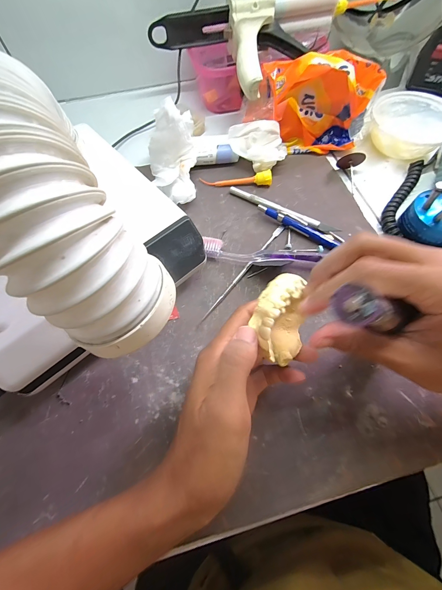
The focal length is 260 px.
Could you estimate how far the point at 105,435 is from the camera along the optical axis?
0.217m

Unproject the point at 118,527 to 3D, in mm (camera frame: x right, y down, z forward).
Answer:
(-57, 128, 145)

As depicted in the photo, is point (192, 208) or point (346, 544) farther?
point (346, 544)

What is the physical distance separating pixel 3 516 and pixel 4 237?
0.767ft

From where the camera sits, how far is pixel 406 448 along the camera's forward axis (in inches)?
8.54

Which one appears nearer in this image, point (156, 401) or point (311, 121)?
point (156, 401)

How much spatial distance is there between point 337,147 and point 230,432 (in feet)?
1.226

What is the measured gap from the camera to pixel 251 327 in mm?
174

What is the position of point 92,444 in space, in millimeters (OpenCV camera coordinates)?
(-107, 123, 214)

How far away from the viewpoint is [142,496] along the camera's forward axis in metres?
0.150

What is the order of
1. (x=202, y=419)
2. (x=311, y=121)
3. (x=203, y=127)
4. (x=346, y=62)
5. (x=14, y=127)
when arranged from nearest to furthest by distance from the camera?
(x=14, y=127) → (x=202, y=419) → (x=346, y=62) → (x=311, y=121) → (x=203, y=127)

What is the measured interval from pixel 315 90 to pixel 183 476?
429 millimetres

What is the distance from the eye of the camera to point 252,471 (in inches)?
8.17

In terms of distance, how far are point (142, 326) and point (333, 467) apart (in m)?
0.193

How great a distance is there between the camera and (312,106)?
13.04 inches

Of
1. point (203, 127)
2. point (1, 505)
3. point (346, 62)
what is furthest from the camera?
point (203, 127)

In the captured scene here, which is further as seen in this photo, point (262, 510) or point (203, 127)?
point (203, 127)

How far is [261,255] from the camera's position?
27.9 cm

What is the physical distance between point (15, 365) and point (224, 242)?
0.219m

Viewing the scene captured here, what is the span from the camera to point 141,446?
0.698 ft

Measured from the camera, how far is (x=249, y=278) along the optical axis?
0.277m

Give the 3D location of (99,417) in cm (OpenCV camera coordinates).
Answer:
(-10.5, 10.4, 22.1)

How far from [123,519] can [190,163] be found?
1.085ft
